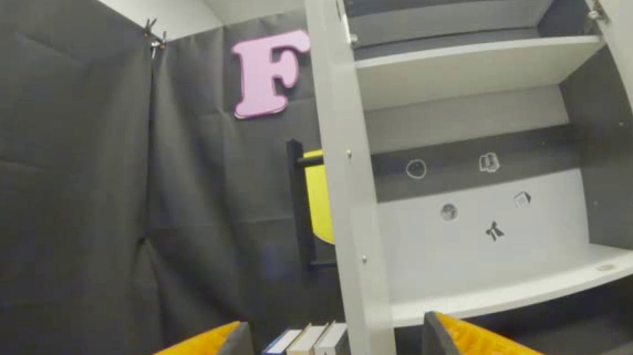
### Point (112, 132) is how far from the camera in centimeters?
approximately 103.2 cm

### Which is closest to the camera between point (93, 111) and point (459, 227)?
point (459, 227)

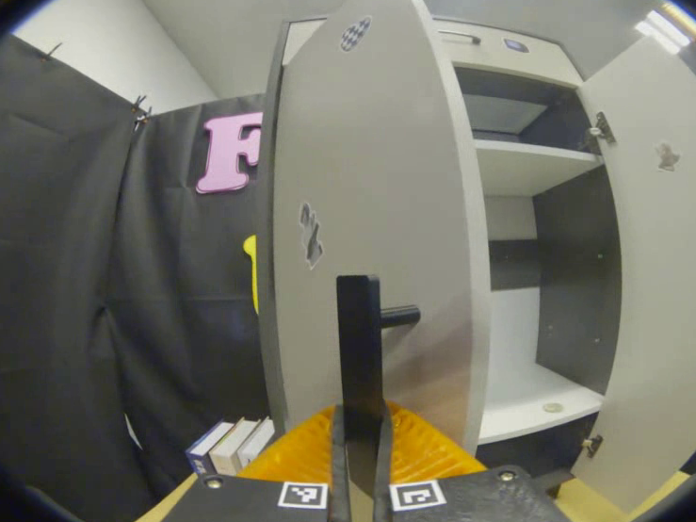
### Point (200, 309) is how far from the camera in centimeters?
approximately 56.1 cm

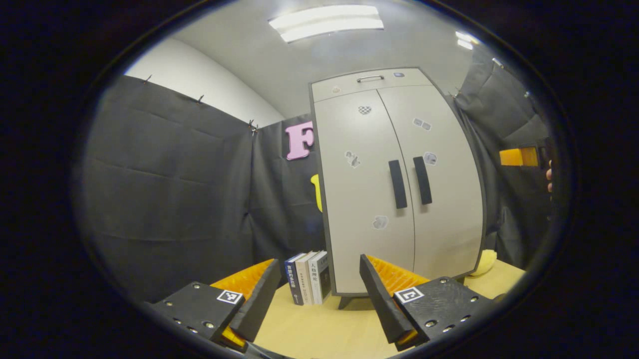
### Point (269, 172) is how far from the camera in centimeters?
approximately 120.5 cm

